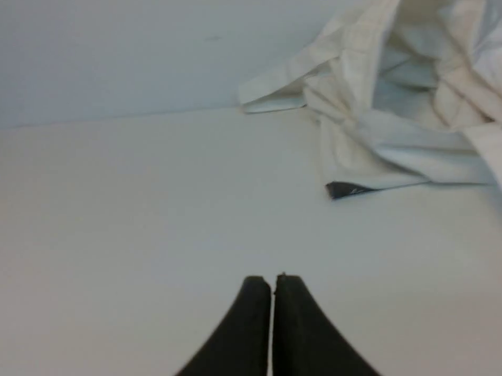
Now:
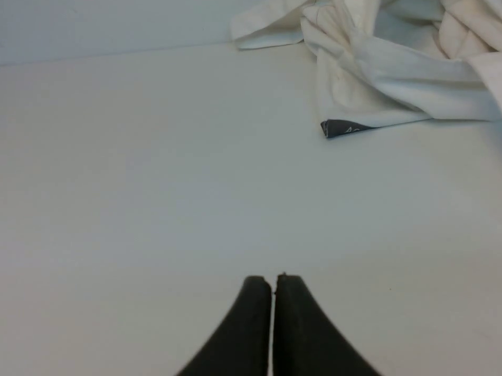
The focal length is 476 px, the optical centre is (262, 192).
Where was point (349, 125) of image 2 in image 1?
[353, 187]
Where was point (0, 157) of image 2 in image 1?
[17, 218]
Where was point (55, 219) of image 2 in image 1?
[70, 280]
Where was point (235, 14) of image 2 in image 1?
[242, 81]
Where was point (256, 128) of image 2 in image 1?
[263, 190]
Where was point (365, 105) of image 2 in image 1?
[367, 168]
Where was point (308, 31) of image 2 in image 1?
[311, 99]
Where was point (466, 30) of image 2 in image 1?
[461, 98]
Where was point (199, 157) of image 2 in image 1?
[209, 218]
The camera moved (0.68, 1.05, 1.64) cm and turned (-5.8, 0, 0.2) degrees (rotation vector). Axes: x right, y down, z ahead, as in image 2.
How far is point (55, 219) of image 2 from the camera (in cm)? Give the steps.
In image 1: (70, 280)
Lens distortion: small
Without the rotation = (70, 280) rotated by (5.8, 0, -0.2) degrees = (73, 232)
Disparity in x = 73 − 55 = 18 px
Pixels from centre = 73 − 262 = -189 px
Depth = (focal length × move right − pixels from centre × move ahead) / disparity = (476 × 0.68 − (-189) × 1.64) / 18 = (323.68 − (-309.96)) / 18 = 633.64 / 18 = 35.2 cm
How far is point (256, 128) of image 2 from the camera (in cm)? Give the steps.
In image 1: (263, 190)
Lens distortion: small
Without the rotation = (263, 190) rotated by (5.8, 0, -0.2) degrees = (263, 142)
Disparity in y = 142 − 128 = 14 px
Pixels from centre = 142 − 192 = -50 px
Depth = (focal length × move down − pixels from centre × move ahead) / disparity = (476 × 1.05 − (-50) × 1.64) / 14 = (499.8 − (-82)) / 14 = 581.8 / 14 = 41.6 cm
